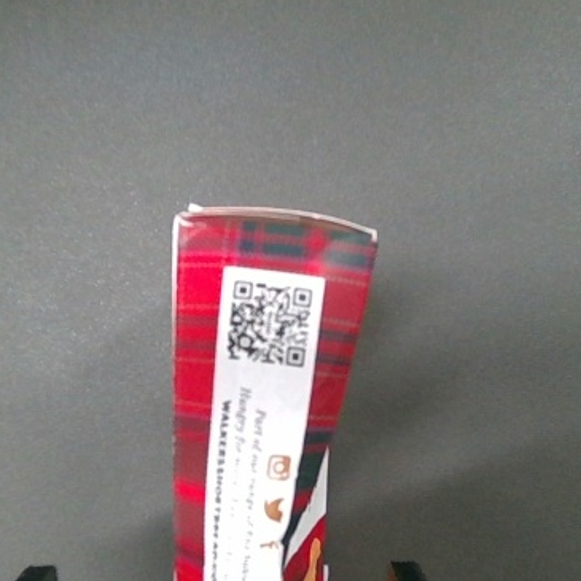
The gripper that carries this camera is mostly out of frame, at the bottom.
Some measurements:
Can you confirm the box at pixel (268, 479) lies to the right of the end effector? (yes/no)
Yes.
